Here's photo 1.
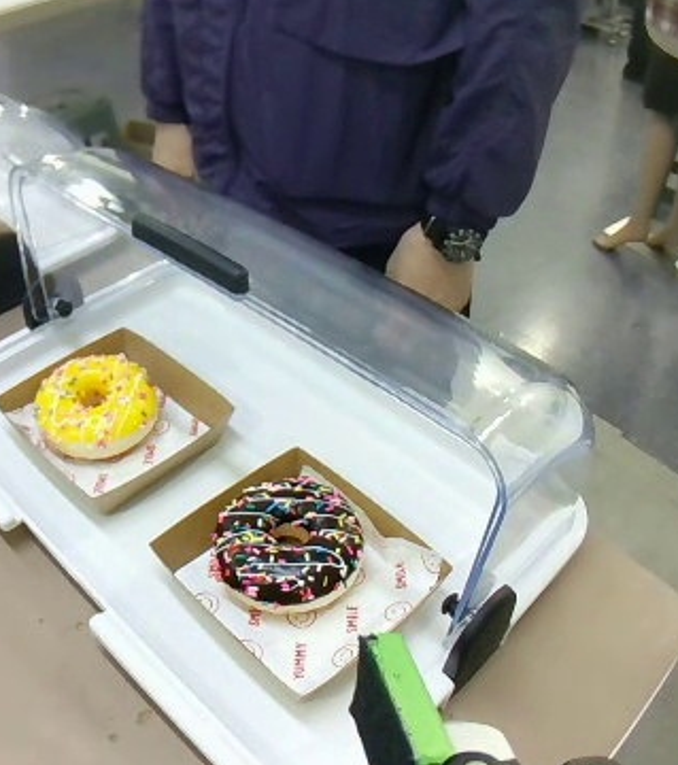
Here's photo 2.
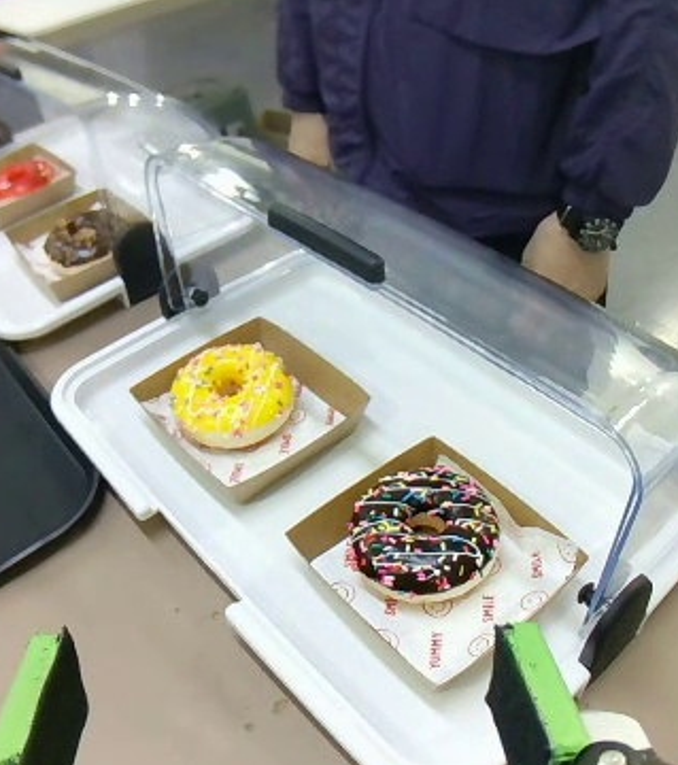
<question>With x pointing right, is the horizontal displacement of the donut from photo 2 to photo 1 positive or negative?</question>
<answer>negative</answer>
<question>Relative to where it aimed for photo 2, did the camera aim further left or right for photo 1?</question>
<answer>right</answer>
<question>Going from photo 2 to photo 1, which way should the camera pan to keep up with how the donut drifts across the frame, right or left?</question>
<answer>left</answer>
